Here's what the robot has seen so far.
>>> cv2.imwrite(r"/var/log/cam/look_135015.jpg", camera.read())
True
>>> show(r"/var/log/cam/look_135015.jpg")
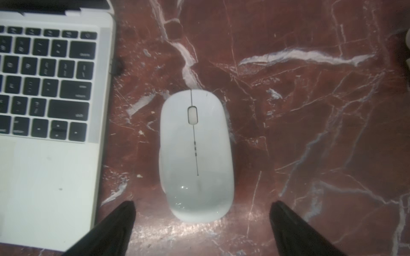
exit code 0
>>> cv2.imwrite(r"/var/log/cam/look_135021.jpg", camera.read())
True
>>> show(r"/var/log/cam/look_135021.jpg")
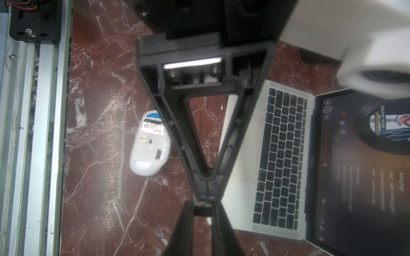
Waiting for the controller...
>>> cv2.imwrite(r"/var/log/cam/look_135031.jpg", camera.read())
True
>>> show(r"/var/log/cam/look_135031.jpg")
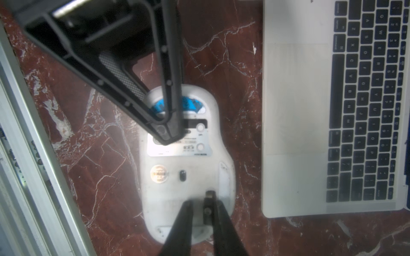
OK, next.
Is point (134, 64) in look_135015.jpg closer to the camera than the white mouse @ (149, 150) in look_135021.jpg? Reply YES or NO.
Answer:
YES
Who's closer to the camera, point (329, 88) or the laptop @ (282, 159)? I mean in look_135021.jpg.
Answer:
laptop @ (282, 159)
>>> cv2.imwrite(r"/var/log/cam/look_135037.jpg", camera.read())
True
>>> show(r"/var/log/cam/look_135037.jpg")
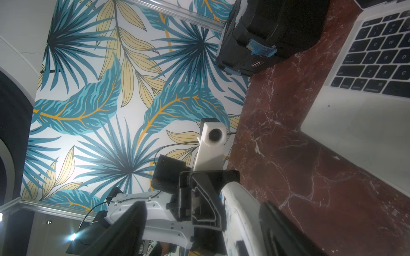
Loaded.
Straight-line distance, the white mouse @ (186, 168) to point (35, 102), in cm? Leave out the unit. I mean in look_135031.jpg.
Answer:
23.6
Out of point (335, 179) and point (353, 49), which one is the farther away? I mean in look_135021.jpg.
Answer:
point (335, 179)
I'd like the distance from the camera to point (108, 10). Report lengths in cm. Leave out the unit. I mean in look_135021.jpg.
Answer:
30.6
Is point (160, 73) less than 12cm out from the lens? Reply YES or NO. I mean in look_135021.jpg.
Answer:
YES
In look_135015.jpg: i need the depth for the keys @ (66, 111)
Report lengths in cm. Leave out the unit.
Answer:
13.9
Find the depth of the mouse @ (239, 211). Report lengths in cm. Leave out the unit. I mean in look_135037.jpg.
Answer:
11.4
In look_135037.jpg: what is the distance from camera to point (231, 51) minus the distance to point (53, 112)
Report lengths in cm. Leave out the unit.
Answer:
-19.2
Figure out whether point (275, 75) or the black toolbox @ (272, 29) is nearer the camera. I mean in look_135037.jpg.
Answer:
black toolbox @ (272, 29)
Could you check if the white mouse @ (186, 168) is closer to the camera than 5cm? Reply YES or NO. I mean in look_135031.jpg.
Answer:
NO
